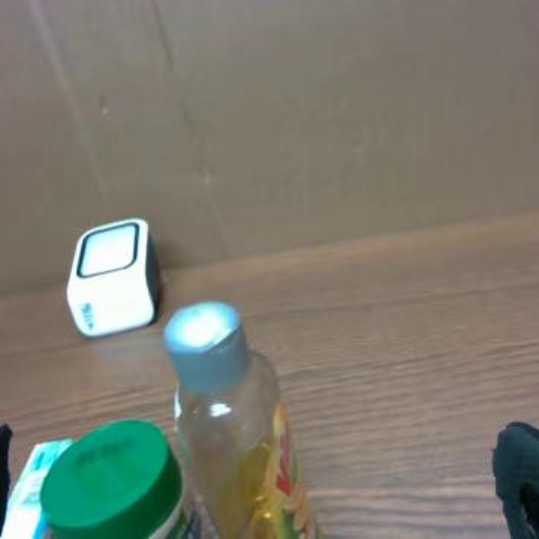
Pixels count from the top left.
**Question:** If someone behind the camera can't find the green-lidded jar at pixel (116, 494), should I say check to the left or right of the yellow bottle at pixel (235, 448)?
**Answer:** Left.

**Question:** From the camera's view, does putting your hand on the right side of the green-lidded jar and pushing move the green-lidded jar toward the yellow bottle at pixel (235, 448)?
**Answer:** No.

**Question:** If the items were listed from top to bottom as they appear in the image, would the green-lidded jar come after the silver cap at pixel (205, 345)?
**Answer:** Yes.

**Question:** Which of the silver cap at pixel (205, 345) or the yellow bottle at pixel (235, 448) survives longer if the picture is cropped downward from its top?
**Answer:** The yellow bottle.

